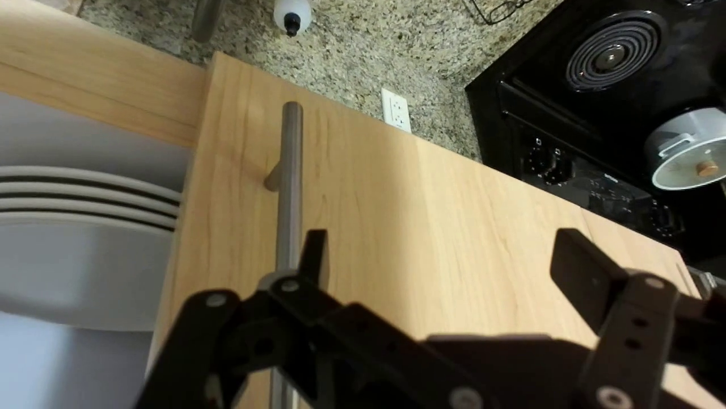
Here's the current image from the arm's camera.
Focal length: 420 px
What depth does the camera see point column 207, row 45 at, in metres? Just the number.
0.634

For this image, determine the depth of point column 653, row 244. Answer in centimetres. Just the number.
53.9

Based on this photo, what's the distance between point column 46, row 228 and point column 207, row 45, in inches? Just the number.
18.9

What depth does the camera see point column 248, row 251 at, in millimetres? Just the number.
201

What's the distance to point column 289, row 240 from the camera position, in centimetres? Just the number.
17.9

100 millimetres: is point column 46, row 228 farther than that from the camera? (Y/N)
Y

